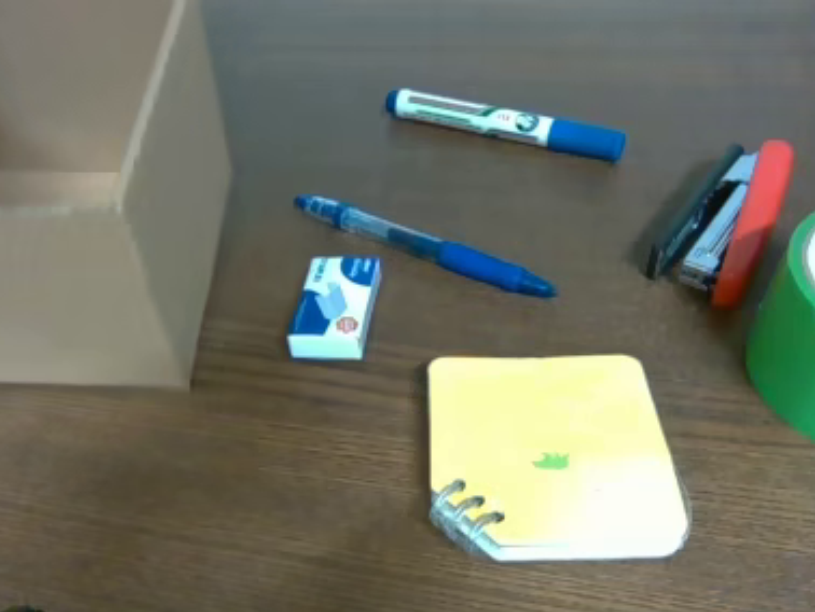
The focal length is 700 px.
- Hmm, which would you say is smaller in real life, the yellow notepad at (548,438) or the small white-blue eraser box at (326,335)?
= small white-blue eraser box
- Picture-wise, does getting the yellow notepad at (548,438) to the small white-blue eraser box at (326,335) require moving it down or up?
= up
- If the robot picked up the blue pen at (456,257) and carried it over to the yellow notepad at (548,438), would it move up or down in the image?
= down
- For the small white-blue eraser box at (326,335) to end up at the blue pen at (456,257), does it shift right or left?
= right
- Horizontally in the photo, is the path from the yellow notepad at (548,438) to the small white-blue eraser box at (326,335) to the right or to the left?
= left
